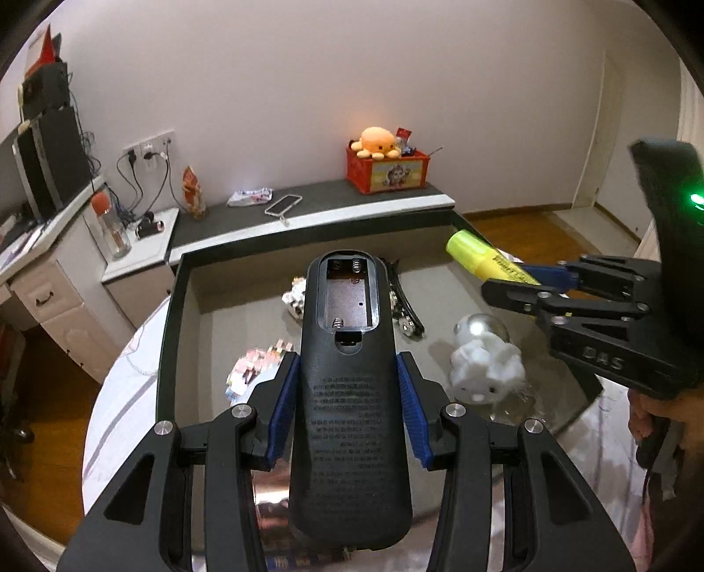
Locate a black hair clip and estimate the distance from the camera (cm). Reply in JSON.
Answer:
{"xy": [405, 308], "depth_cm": 22.7}

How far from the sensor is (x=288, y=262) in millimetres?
250

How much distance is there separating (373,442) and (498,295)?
120mm

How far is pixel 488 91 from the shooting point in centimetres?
109.1

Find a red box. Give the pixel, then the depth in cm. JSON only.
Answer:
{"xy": [387, 169], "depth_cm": 104.6}

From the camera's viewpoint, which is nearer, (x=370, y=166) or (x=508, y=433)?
(x=508, y=433)

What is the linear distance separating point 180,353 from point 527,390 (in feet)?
0.876

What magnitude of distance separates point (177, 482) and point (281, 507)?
71 mm

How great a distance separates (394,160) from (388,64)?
1.591 ft

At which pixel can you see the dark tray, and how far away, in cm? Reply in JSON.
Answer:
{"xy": [174, 308], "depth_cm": 17.8}

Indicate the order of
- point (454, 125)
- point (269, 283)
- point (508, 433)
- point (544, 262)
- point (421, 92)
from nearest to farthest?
point (508, 433), point (269, 283), point (421, 92), point (454, 125), point (544, 262)

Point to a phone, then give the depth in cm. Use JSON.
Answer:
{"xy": [284, 205], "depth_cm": 102.4}

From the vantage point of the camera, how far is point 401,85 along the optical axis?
979mm

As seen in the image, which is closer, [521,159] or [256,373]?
[256,373]

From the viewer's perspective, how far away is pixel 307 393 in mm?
100

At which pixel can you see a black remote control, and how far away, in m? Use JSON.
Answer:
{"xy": [349, 396], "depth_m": 0.098}

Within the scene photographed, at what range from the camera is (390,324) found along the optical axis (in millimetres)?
124

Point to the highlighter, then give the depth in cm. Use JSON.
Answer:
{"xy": [488, 259], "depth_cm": 16.3}

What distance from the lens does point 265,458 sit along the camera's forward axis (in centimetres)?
6.2

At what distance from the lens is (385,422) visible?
91 mm

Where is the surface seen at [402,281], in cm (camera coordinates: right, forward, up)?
(5.8, 26.8, 0.8)

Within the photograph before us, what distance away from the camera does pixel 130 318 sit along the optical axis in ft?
2.767

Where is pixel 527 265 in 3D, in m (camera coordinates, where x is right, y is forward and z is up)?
(0.129, 0.160, 0.017)
